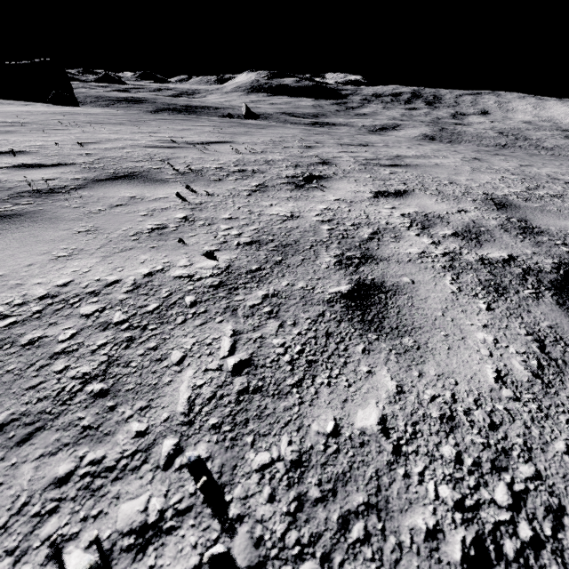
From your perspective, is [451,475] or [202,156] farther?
[202,156]

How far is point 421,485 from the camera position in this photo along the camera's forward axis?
0.69 m

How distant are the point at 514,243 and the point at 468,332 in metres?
1.37

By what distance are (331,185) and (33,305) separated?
9.98ft

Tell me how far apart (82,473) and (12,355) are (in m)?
0.56

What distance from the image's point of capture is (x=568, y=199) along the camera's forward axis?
11.7 feet

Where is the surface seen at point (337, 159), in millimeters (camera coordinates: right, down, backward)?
(991, -2341, -5332)

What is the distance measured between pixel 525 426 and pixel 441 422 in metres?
0.25

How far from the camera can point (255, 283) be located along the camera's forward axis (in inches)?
55.1

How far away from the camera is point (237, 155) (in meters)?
4.93

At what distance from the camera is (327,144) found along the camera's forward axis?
8.20 meters

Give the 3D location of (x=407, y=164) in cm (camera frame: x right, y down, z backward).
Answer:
(232, -225, -535)

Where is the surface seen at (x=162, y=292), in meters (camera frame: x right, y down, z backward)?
(-0.56, 0.03, -1.29)

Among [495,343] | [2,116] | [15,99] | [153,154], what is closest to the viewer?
[495,343]

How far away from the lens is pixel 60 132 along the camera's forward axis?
6.40 meters

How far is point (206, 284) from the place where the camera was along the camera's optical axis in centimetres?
136

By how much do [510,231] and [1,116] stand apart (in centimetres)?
1475

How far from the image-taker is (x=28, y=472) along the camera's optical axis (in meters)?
0.67

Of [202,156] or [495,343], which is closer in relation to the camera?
[495,343]

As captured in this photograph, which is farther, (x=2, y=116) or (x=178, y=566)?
(x=2, y=116)

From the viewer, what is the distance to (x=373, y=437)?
78 cm

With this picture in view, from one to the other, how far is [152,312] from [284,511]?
861mm

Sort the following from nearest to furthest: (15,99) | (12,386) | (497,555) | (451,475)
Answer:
1. (497,555)
2. (451,475)
3. (12,386)
4. (15,99)
